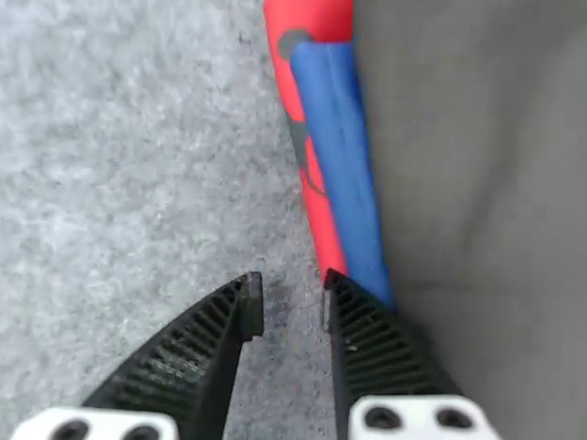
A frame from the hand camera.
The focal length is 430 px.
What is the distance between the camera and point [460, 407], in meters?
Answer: 0.076m.
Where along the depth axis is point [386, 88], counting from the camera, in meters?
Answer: 0.102m.
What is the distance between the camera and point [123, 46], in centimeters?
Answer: 11.8cm.
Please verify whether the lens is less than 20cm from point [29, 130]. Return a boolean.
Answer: True
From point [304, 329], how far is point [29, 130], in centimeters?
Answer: 10.0cm.
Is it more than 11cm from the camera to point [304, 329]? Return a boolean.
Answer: True
